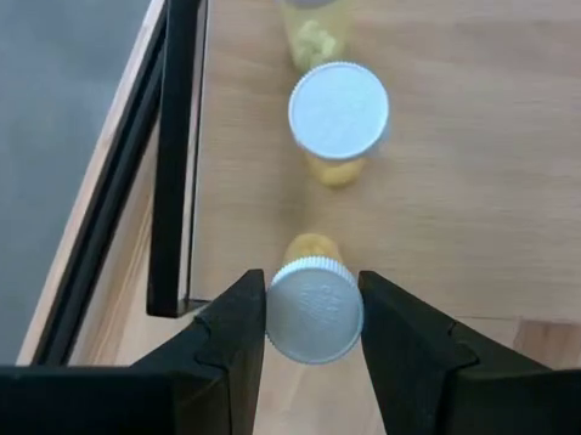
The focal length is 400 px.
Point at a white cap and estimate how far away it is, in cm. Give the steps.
Location: (312, 295)
Edges: (314, 256), (314, 363)
Size in pixels = 363 - 256 = 107 px
True size ≈ 2.6 cm
Depth = focal length * true size / size in pixels = 400 * 2.6 / 107 = 9.7 cm
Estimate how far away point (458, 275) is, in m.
0.151
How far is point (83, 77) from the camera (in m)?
1.243
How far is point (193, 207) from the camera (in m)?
0.163
